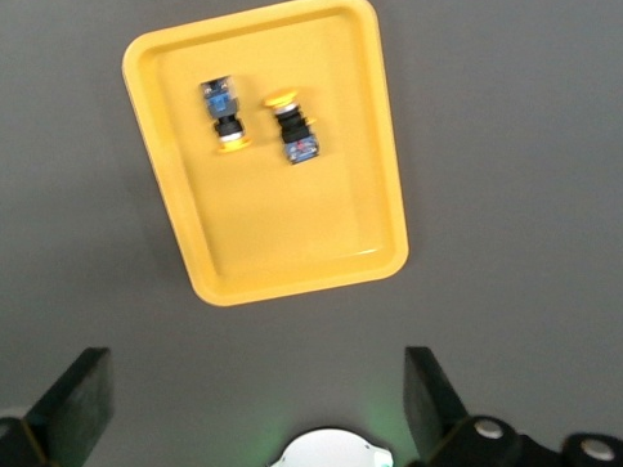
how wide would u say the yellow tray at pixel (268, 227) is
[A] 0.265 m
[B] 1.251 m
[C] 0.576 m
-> A
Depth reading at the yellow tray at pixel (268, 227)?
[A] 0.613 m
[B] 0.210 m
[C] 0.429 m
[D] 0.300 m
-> A
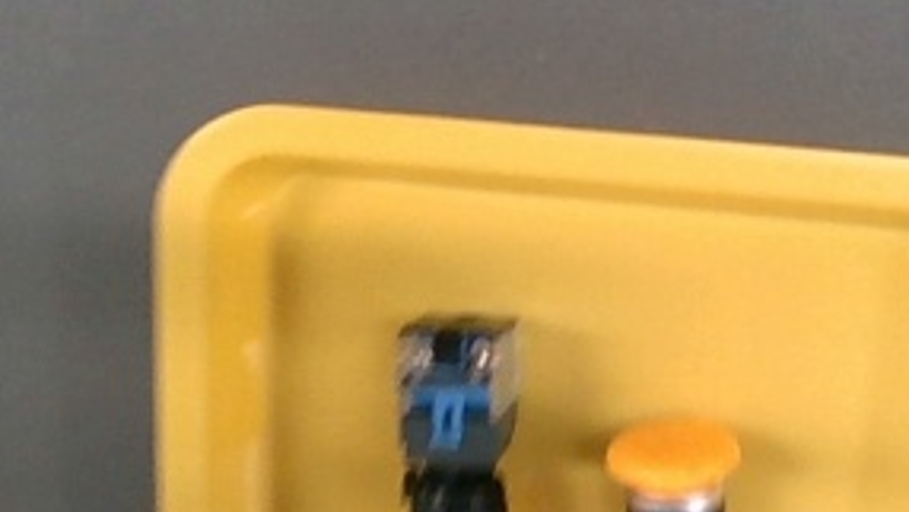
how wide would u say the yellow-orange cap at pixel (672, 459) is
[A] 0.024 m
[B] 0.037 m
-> B
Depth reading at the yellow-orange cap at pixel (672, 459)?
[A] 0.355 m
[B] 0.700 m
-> A
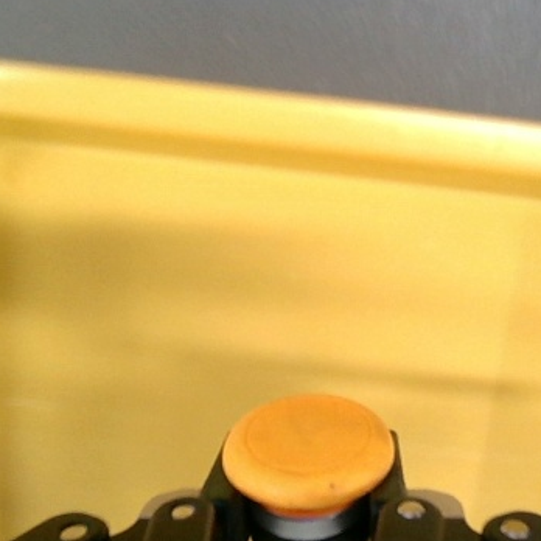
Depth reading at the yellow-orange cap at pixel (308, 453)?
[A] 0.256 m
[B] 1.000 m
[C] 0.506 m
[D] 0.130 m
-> D
